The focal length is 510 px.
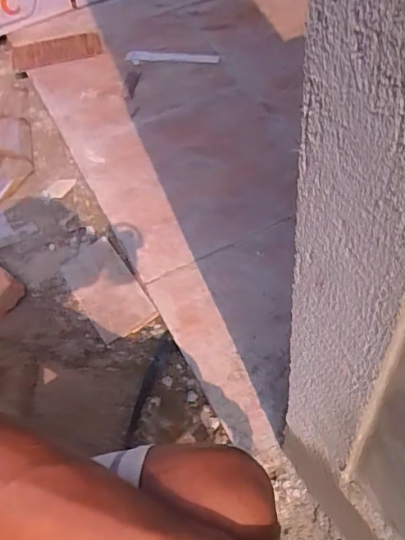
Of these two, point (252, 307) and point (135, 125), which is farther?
point (135, 125)

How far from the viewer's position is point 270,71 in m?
1.08

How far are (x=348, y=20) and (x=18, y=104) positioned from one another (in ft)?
3.57

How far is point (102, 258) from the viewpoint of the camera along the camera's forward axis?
0.91 metres

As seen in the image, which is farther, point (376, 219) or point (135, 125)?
point (135, 125)

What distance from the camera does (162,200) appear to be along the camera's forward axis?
94.4 cm

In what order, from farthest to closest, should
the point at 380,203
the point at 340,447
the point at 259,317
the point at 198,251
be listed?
the point at 198,251
the point at 259,317
the point at 340,447
the point at 380,203

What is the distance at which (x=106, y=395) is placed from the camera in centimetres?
75.6

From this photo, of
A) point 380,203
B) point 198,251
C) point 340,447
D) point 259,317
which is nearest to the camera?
point 380,203

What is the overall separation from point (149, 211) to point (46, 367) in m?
0.32

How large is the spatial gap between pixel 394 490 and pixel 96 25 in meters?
1.19

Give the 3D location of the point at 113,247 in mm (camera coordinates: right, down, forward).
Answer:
(-146, -31, 912)

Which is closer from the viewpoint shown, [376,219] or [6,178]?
[376,219]

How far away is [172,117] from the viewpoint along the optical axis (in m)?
1.07

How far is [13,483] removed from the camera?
29.1 centimetres

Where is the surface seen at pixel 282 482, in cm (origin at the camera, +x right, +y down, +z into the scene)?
(10.2, 27.3, 62.0)

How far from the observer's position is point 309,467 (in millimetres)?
612

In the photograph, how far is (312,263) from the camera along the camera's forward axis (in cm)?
32.9

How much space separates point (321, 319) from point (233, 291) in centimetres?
46.2

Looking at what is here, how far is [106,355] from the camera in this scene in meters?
0.80

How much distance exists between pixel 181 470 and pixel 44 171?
0.87m

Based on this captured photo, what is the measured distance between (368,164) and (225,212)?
678mm

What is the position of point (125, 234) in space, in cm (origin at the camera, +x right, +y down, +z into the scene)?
(-12.6, -5.3, 91.2)
